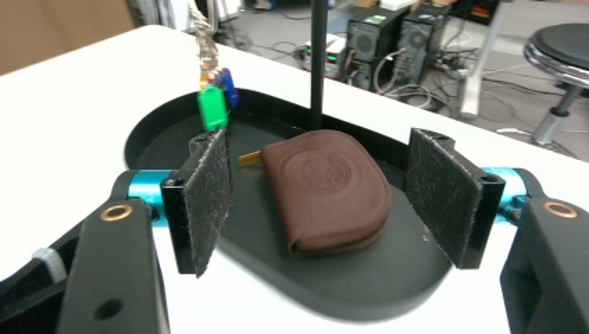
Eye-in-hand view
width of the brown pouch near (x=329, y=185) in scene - 84 mm
